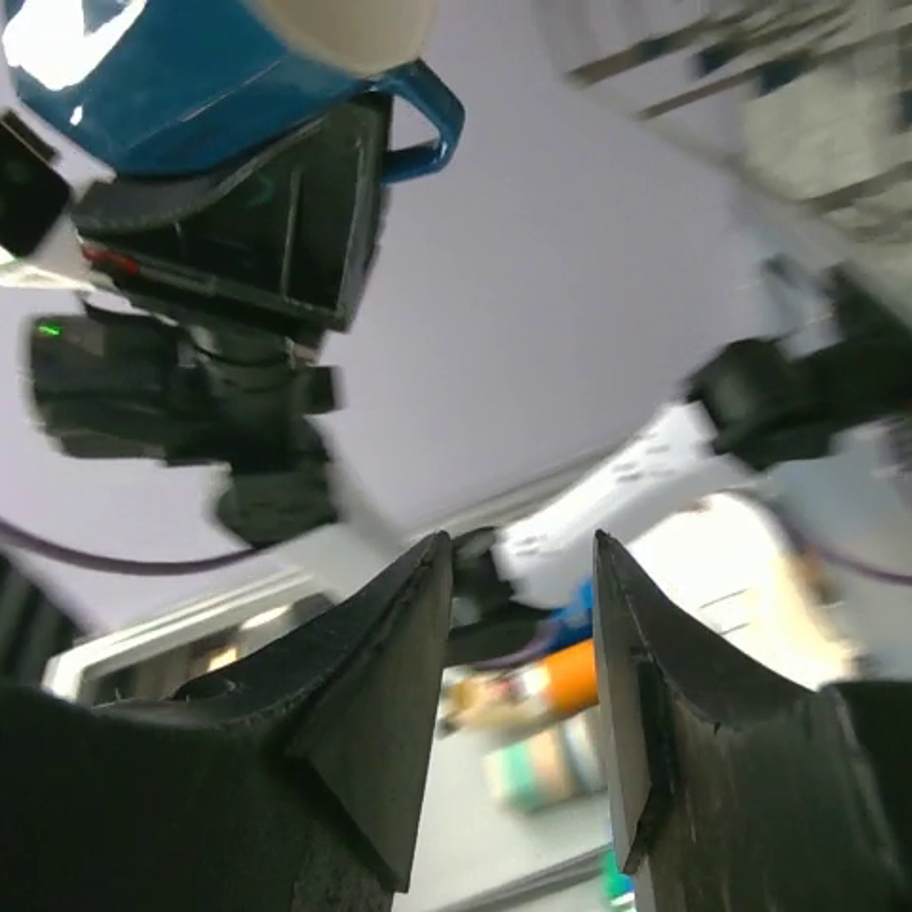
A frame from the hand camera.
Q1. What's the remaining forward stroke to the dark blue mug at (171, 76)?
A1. about 5.1 inches

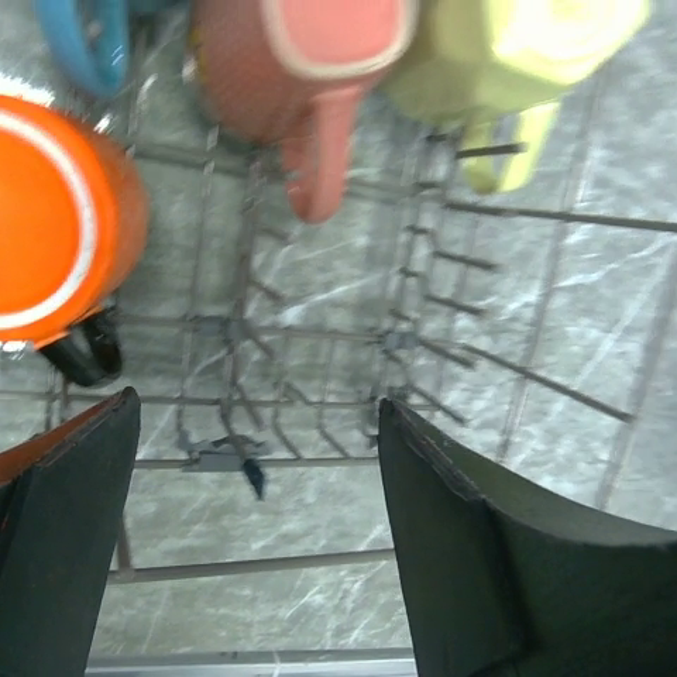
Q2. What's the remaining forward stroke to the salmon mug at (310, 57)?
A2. about 3.9 inches

